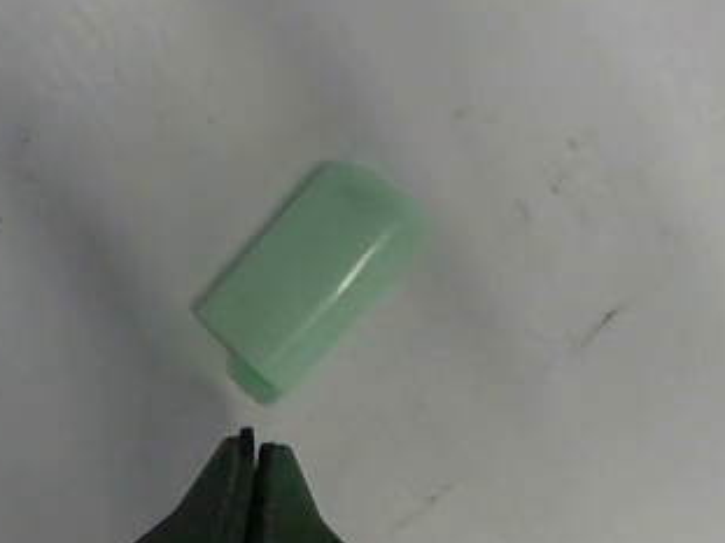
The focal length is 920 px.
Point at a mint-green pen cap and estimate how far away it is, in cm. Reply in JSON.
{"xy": [339, 243], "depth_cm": 16.7}
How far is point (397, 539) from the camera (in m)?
0.207
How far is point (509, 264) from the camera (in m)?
0.192
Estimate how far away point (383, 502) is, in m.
0.202
